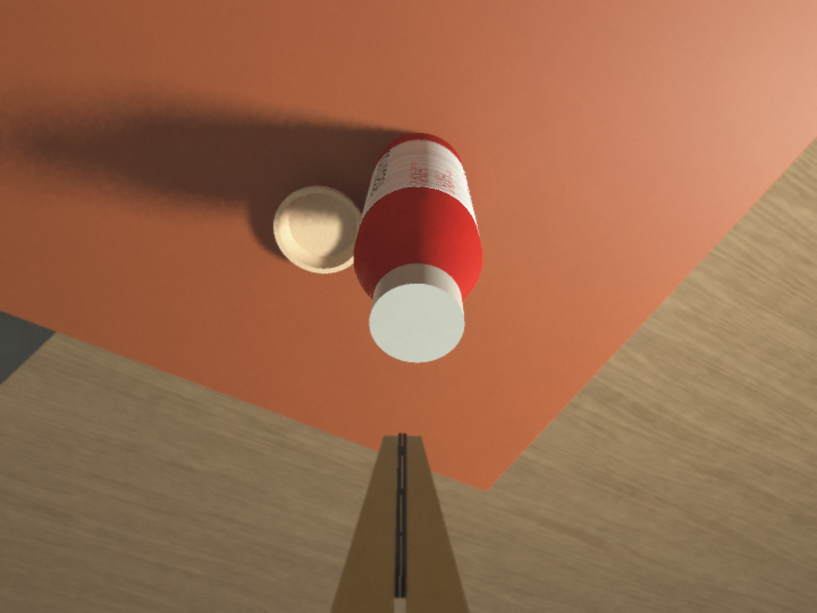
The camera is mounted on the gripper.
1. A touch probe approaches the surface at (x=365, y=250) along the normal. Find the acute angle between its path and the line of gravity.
Approximately 67°.
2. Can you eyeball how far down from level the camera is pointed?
Approximately 58°.
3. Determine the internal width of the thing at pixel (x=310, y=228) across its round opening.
Approximately 0.046 meters.
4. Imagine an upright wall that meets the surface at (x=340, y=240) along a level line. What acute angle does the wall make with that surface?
Approximately 90°.
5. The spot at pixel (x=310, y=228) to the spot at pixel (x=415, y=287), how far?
Approximately 0.158 meters.
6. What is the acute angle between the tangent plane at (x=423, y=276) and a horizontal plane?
Approximately 90°.
